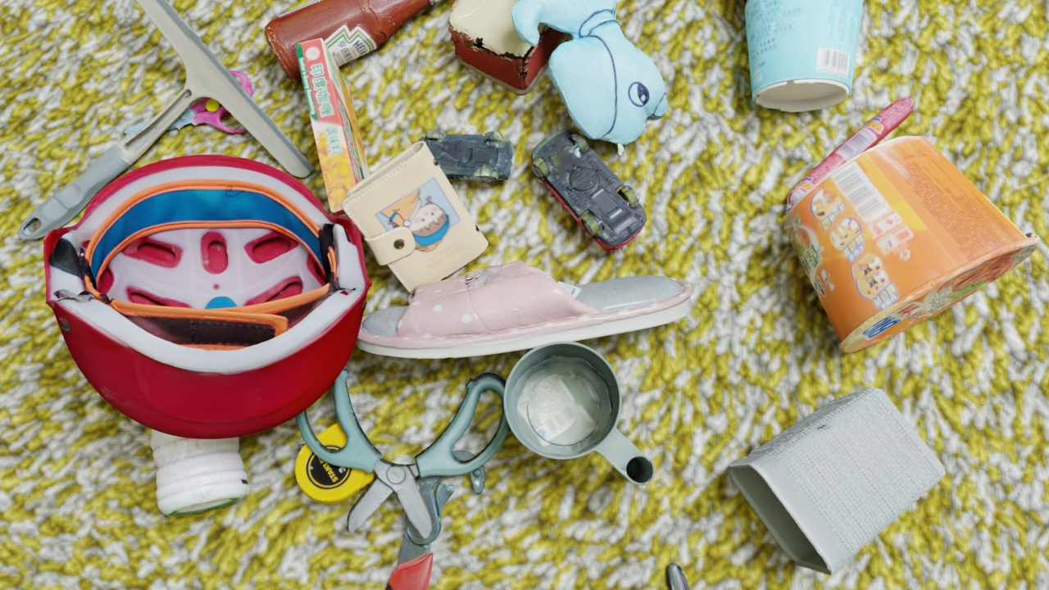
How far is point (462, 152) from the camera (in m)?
0.65
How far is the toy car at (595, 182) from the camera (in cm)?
64.4
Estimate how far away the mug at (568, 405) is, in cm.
57.4
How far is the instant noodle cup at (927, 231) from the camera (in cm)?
57.0
